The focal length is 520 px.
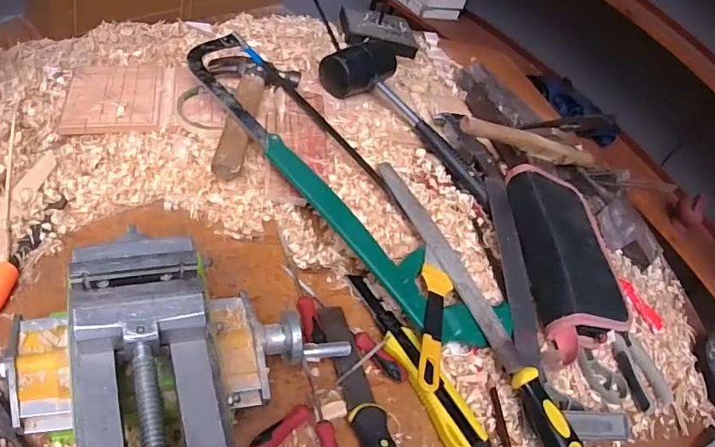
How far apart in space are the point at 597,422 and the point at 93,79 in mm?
643

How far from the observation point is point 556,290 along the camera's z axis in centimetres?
48.6

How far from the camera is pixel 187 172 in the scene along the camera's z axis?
1.571ft

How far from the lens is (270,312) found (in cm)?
42.5

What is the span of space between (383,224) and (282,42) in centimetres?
34.6

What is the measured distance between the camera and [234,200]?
48.1cm

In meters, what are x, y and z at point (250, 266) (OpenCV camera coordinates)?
(-0.093, 0.037, 0.447)

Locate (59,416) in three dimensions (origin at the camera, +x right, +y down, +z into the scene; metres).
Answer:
(-0.192, 0.119, 0.276)

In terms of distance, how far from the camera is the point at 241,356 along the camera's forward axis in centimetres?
33.8

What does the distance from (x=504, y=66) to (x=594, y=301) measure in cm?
60.3

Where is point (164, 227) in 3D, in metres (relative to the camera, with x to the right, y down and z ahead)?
(-0.175, 0.000, 0.449)

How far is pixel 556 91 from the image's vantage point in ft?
4.387

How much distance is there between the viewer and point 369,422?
367 millimetres

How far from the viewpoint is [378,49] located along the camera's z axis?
2.011 feet

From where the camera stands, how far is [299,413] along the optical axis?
14.14 inches

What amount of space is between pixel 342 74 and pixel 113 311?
415 millimetres
